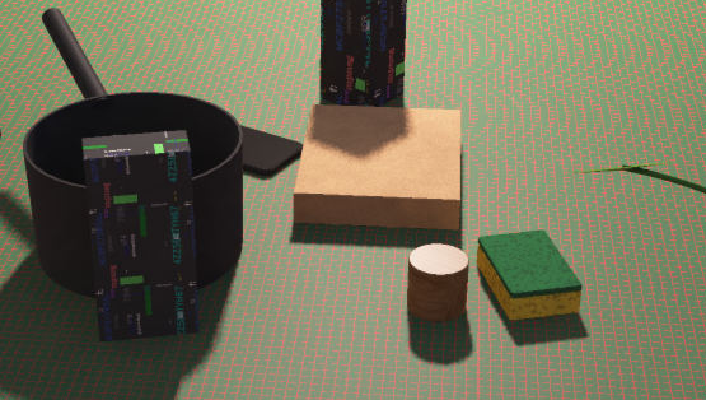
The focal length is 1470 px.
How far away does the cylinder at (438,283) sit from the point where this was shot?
1.27 m

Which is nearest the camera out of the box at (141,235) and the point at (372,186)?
the box at (141,235)

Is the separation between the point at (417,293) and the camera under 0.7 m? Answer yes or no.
no

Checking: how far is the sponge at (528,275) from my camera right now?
1.30 m

